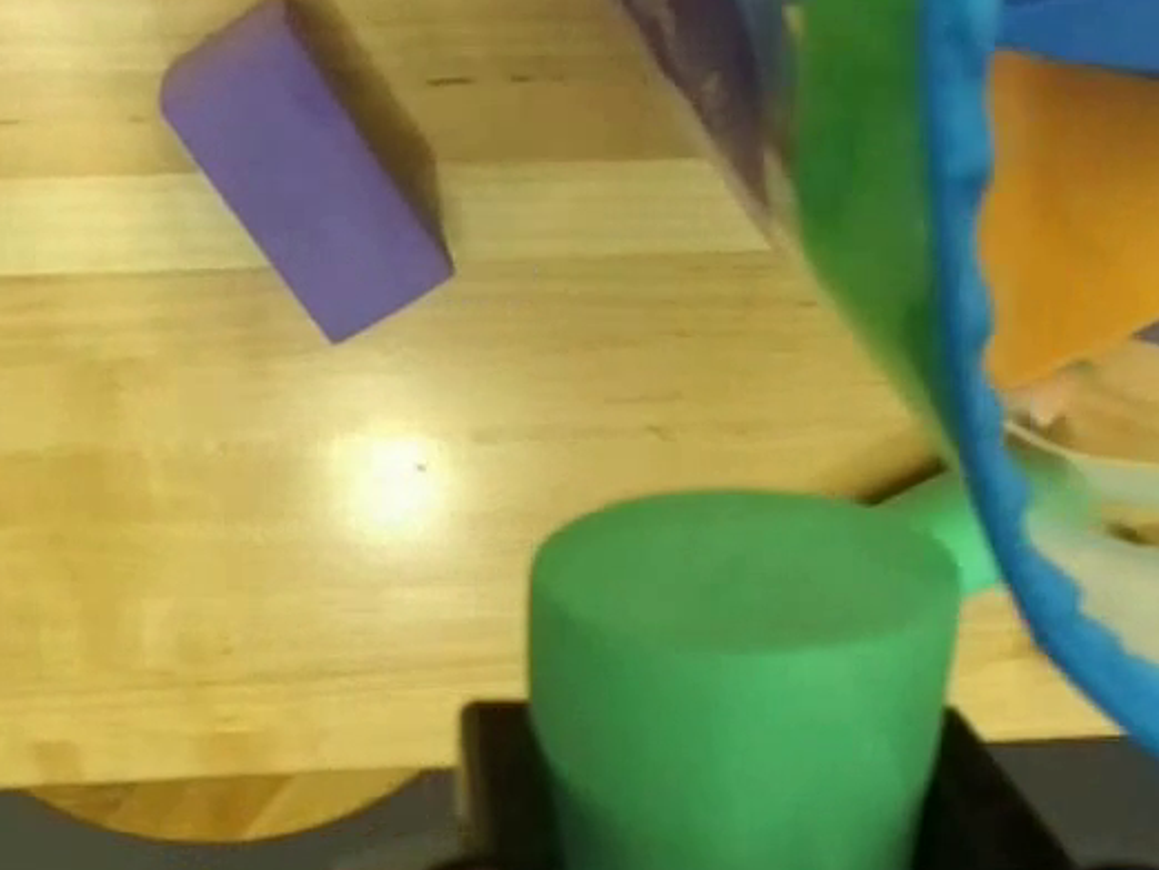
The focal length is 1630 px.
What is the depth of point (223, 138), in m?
0.39
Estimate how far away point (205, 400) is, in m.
0.46
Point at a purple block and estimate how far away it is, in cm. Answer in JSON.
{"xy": [254, 107], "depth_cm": 38.6}
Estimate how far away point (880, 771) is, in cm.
14.0
